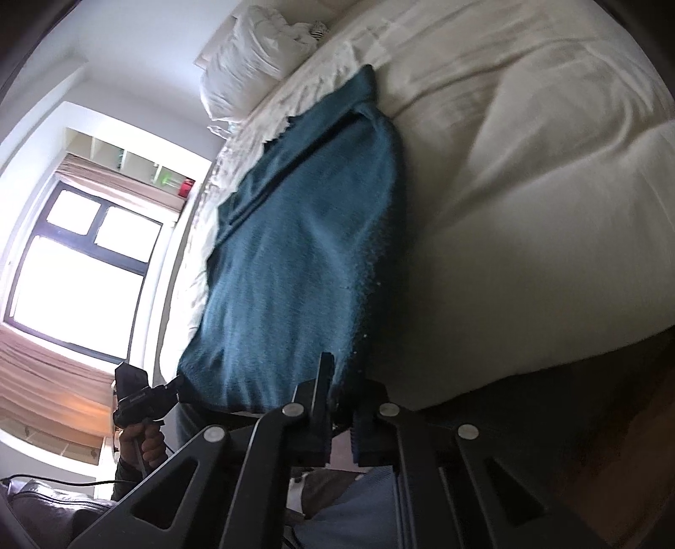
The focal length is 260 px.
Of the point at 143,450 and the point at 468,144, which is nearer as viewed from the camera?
the point at 468,144

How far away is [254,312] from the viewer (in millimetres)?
309

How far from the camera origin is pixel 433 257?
16.2cm

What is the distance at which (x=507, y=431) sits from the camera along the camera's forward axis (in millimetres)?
99

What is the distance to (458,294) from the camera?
0.469ft

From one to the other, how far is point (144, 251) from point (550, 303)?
2921 mm

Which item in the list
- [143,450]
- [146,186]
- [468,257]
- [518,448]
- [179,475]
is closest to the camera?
[179,475]

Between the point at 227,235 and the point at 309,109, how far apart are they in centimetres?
31.0

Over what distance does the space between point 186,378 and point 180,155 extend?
87.82 inches

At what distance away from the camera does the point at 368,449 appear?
6.4 cm

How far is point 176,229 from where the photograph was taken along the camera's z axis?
2052 mm

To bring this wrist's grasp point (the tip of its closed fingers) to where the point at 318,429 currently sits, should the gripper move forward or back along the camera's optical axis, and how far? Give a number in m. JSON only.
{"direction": "back", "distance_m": 0.057}

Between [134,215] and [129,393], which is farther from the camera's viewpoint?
[134,215]

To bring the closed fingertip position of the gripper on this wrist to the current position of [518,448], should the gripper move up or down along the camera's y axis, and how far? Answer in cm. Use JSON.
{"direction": "down", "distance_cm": 4.2}

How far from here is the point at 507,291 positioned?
0.399ft

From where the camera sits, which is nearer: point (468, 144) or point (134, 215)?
point (468, 144)

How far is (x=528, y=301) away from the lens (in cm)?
11.1

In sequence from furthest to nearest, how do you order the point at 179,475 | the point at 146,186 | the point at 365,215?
1. the point at 146,186
2. the point at 365,215
3. the point at 179,475

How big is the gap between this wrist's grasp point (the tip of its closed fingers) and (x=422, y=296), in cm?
7.0

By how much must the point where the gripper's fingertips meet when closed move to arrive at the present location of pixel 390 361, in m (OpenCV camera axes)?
(0.032, 0.008, 0.034)

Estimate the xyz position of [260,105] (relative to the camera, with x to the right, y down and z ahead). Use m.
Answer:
(-0.399, -0.950, 1.018)

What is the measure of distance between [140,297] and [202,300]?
2146 millimetres

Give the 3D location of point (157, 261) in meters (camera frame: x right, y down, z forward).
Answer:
(-1.819, -0.322, 2.135)

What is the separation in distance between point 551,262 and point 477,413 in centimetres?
9.1

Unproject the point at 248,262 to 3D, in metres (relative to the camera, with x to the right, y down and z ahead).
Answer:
(-0.138, -0.048, 0.377)

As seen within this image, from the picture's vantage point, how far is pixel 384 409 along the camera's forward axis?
0.08 m

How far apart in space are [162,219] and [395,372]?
2878mm
